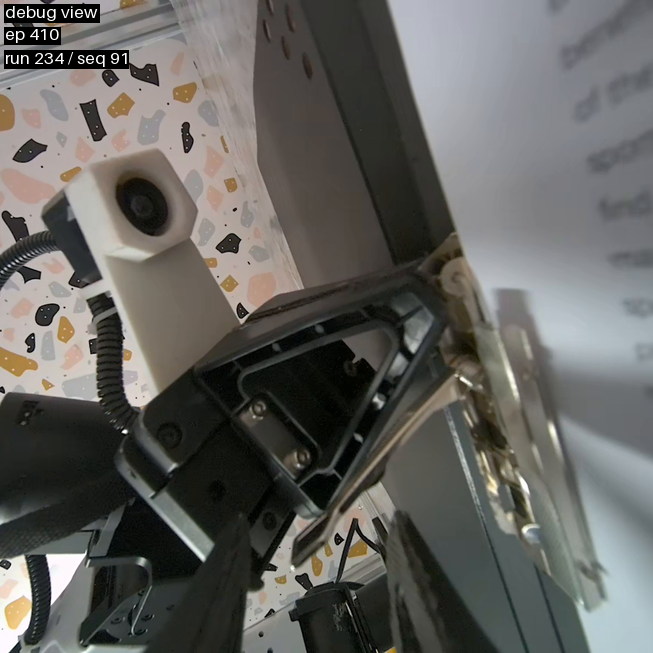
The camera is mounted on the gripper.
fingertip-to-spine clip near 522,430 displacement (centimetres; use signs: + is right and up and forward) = +5, +3, +0
